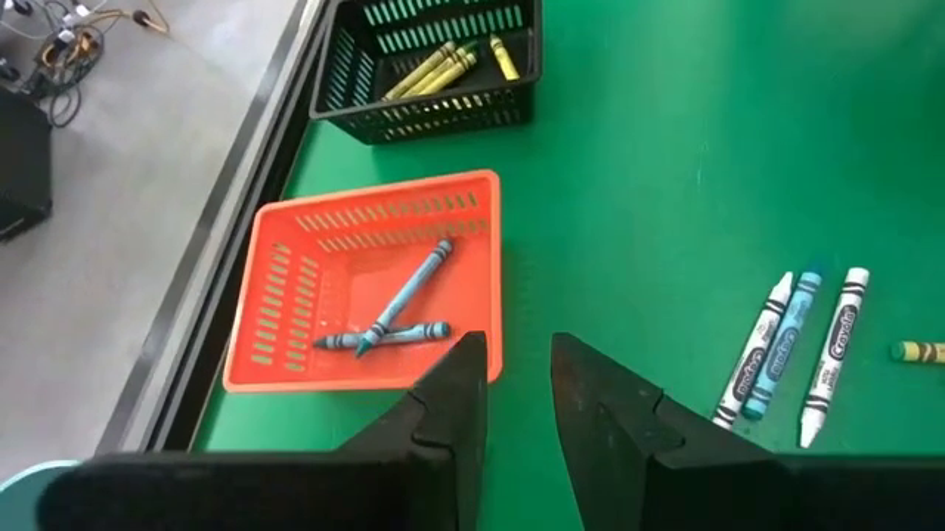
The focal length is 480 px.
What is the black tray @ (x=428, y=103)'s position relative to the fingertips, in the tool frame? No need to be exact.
4 cm left / 5 cm up / 23 cm forward
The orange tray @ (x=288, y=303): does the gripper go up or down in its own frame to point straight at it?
down
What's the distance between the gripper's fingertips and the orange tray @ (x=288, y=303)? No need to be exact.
23 cm
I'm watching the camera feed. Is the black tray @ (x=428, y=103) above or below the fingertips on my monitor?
above
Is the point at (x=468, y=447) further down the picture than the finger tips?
yes
